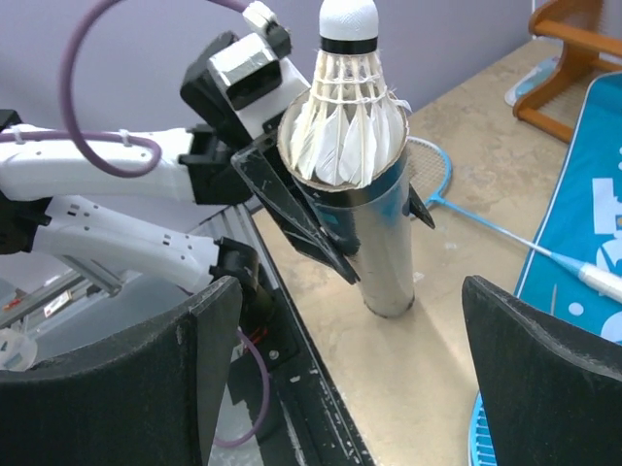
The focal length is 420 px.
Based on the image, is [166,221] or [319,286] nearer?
[319,286]

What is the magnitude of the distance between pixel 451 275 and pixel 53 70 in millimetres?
647

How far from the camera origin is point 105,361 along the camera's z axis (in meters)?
0.08

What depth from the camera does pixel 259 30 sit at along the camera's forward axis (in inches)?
11.36

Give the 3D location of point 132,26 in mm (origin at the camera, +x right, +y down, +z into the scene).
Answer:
(-258, -301, 646)

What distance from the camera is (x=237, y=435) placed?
1.866 feet

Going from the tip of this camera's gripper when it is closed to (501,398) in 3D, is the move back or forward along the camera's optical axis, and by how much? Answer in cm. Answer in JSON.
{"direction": "back", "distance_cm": 4.4}

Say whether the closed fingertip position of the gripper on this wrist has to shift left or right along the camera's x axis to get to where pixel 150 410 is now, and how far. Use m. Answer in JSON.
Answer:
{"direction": "left", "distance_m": 0.046}

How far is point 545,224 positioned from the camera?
1.792ft

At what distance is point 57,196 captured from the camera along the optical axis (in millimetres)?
495

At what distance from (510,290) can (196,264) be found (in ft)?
1.34

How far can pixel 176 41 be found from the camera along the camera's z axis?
26.63 inches

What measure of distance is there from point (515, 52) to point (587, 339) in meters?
0.93

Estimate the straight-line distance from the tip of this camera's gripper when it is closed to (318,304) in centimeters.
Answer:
51.1

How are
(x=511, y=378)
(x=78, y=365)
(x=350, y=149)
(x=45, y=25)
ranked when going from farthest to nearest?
1. (x=45, y=25)
2. (x=350, y=149)
3. (x=511, y=378)
4. (x=78, y=365)

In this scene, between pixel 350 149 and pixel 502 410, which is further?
pixel 350 149

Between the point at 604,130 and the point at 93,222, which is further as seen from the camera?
the point at 604,130

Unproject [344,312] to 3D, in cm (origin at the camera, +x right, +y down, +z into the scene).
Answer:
(5.1, 11.7, 62.3)

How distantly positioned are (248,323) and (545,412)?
58.5 centimetres

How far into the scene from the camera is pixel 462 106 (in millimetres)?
802

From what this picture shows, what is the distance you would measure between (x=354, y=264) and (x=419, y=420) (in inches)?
10.60

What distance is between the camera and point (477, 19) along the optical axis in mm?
822

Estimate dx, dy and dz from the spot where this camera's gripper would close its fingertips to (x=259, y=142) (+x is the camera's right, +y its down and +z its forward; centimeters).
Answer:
(-5.2, -8.5, 17.0)

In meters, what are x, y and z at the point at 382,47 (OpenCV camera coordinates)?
(0.136, -0.352, 0.792)

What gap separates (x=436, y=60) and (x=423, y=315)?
55.6cm

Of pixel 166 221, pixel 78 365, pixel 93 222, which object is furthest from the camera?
pixel 166 221

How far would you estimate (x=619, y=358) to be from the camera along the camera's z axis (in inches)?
2.73
